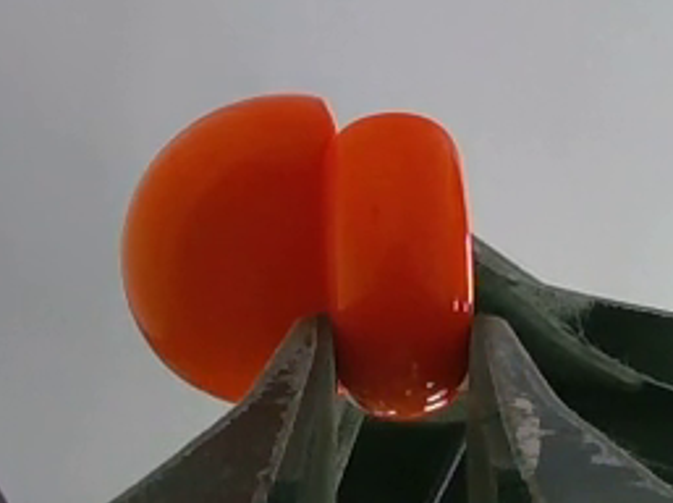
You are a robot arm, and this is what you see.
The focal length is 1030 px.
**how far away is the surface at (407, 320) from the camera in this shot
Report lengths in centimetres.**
The camera is 13.5 cm from the surface at (407, 320).

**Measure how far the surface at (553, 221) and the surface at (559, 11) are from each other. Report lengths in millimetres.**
Roughly 178 mm.

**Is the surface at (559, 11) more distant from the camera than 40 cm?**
yes

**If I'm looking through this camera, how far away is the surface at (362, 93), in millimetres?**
788 mm or so.

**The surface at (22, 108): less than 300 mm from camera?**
no

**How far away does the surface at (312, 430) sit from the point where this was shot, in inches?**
Somewhere near 4.0 in.

